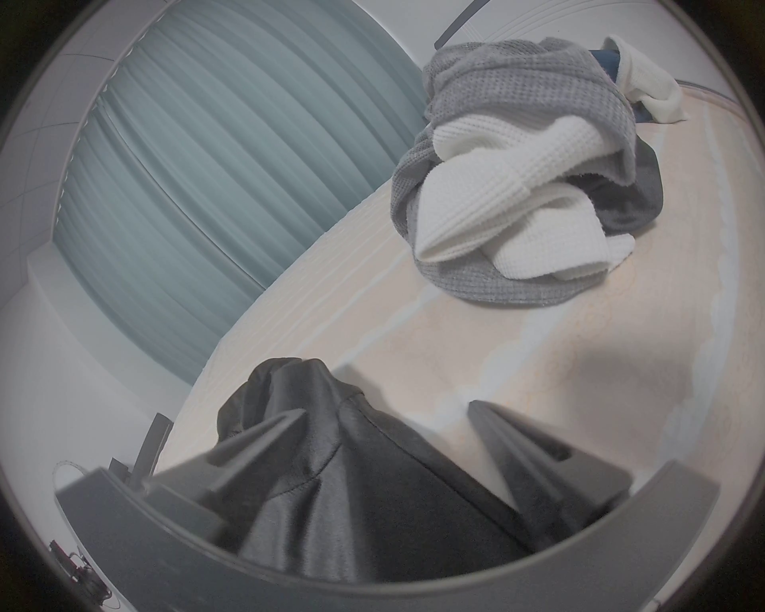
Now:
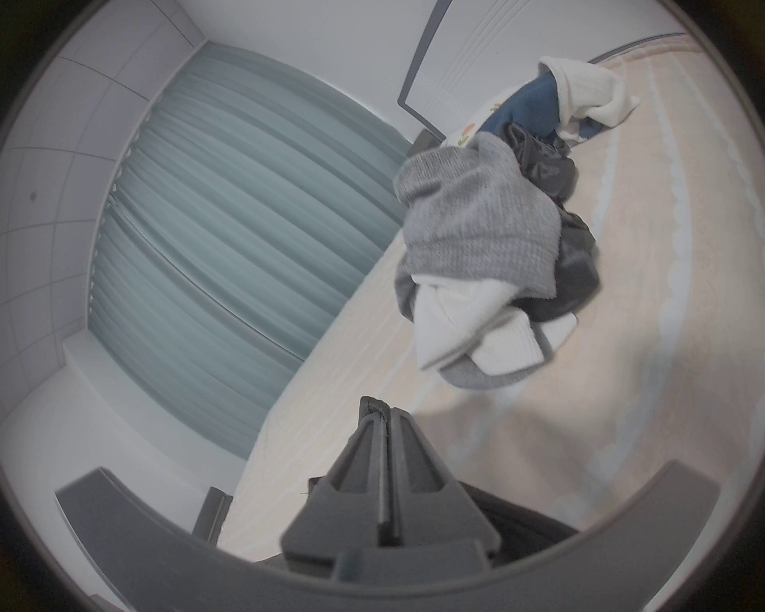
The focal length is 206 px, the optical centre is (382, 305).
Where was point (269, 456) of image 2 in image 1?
[211, 382]
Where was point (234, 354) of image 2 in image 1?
[193, 273]
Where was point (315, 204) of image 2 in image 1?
[314, 124]
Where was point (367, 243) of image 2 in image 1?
[360, 180]
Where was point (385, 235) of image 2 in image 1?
[380, 177]
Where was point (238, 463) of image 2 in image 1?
[186, 389]
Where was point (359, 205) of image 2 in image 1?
[362, 136]
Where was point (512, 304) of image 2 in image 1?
[578, 181]
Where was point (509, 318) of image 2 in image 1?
[570, 199]
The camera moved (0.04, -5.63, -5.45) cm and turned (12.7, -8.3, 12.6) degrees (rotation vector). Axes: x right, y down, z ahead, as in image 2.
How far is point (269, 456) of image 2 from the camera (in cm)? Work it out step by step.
Match in image 1: (211, 382)
Lens distortion: too large to triangulate
Depth by eye ≈ 53.8 cm
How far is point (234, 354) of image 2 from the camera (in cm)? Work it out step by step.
Match in image 1: (193, 273)
Lens distortion: too large to triangulate
Depth by eye ≈ 136.0 cm
